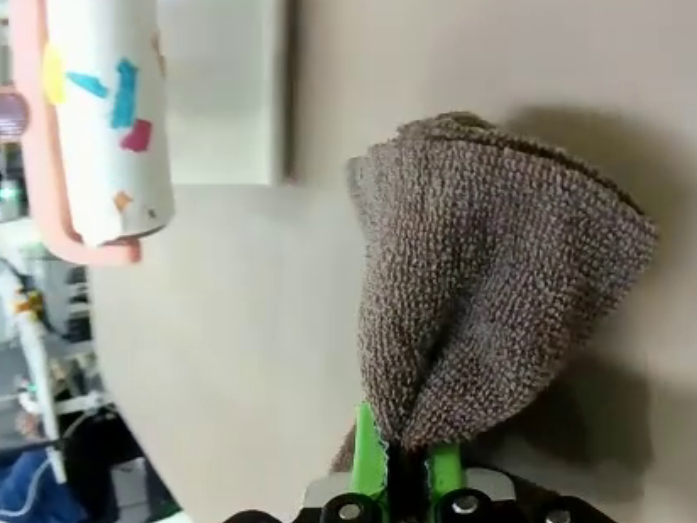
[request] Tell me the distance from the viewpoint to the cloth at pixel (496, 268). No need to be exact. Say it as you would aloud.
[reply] one hundred twenty-six millimetres
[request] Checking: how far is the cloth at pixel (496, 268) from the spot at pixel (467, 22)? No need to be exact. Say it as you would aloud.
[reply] one hundred one millimetres
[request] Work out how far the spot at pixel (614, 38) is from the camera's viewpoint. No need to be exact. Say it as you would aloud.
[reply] one hundred forty-nine millimetres
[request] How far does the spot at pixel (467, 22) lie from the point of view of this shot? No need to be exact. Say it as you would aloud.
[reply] one hundred eighty-nine millimetres
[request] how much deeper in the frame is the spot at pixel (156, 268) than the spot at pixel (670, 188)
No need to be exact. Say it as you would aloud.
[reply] three hundred thirty-three millimetres
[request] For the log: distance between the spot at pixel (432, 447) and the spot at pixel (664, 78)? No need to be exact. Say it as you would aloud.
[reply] one hundred seven millimetres
